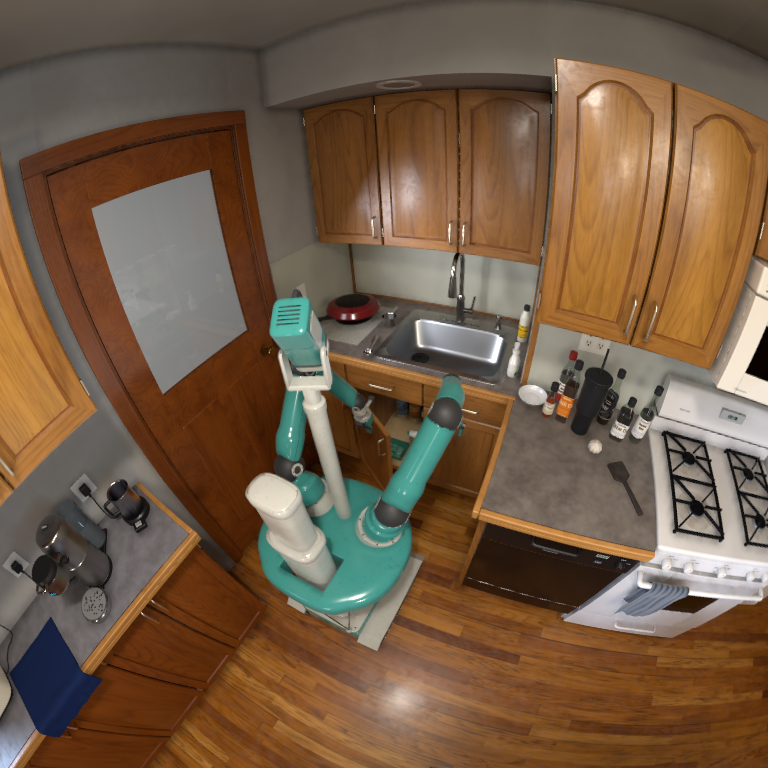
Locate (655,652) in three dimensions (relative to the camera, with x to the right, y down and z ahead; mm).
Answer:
(1428, 1412, 995)

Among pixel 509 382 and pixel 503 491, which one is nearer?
pixel 503 491

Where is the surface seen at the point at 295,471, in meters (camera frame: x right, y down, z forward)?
(-0.295, 0.292, 1.096)

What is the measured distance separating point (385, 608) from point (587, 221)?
1.66 m

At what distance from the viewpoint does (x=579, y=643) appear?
3.863 feet

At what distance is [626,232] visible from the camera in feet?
2.06

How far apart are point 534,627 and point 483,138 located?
2234 millimetres

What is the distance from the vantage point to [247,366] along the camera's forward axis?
152.4cm

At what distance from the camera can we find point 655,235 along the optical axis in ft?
1.93

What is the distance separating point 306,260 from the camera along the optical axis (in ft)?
5.59

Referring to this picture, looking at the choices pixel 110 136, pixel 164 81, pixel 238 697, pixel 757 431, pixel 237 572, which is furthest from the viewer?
pixel 237 572

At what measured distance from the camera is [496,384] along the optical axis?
55.07 inches

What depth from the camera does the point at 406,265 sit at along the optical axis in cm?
194.4

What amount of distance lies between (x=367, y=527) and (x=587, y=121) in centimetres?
126.2

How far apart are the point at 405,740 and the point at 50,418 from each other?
176.0 centimetres

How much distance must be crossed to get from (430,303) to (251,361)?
1091 mm

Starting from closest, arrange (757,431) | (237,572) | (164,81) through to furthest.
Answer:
(164,81) → (757,431) → (237,572)

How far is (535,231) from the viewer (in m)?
1.22

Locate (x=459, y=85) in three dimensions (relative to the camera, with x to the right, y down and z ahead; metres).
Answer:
(0.292, -1.154, 0.953)

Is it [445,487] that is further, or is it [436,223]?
[445,487]

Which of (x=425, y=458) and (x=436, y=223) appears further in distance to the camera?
(x=436, y=223)

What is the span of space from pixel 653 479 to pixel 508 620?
1005mm

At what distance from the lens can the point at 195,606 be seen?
39.15 inches
